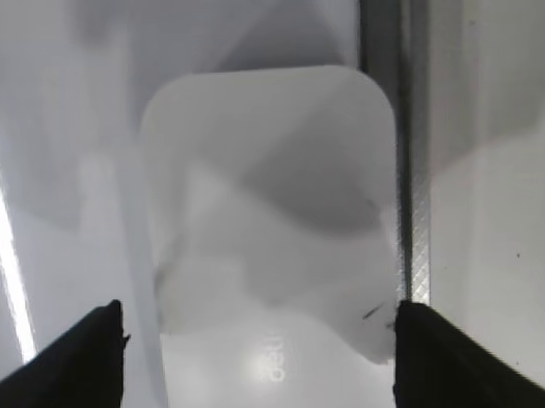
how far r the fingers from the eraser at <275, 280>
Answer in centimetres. around 1.7 cm
